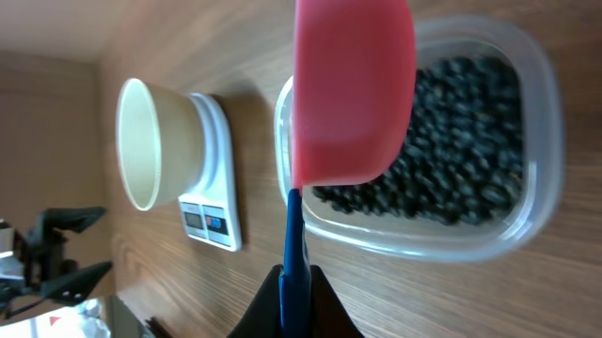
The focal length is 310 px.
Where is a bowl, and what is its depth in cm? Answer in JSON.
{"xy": [160, 130], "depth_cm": 32.8}
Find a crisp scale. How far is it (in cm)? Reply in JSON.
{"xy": [208, 202], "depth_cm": 43.0}
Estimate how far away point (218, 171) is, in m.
0.40
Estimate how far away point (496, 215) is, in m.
0.15
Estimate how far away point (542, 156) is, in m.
0.14
